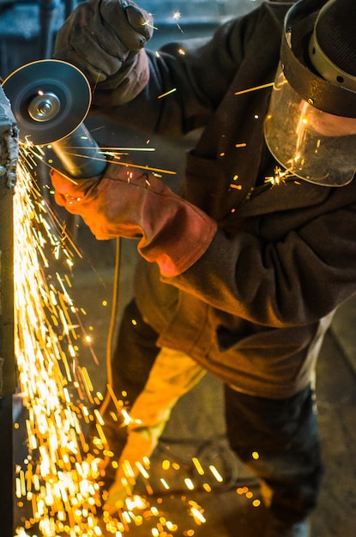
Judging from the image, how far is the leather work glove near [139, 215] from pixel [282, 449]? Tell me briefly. The leather work glove near [139, 215] and pixel [282, 449] are 0.61m apart.
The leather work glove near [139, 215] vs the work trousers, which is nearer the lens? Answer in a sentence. Weighing the leather work glove near [139, 215] against the work trousers for camera distance, the nearer is the leather work glove.
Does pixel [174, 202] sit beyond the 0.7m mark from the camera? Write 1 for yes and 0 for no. 1
